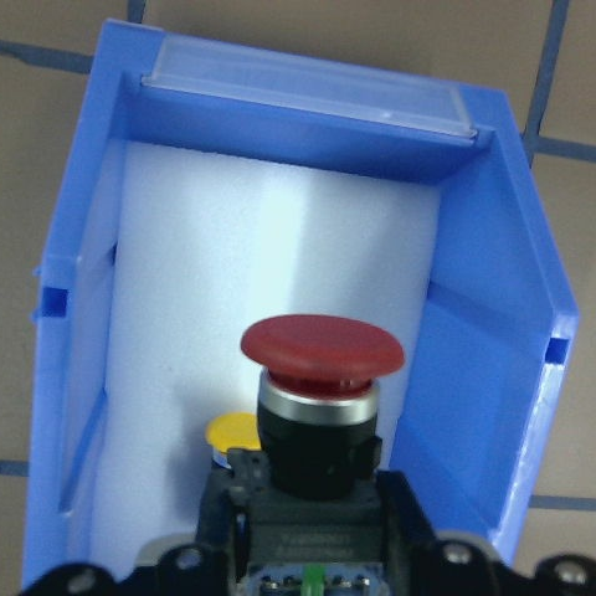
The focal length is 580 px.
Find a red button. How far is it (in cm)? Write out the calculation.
Position in the image: (314, 354)
Edge pixels: (243, 351), (404, 362)
Span in pixels = √((404 - 243)² + (362 - 351)²) = 161 px
Physical span ≈ 4.1 cm
Depth = focal length × physical span / span in pixels = 580 × 4.1 / 161 = 14.8 cm
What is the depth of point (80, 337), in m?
0.219
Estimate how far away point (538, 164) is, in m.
0.355
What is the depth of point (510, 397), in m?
0.246
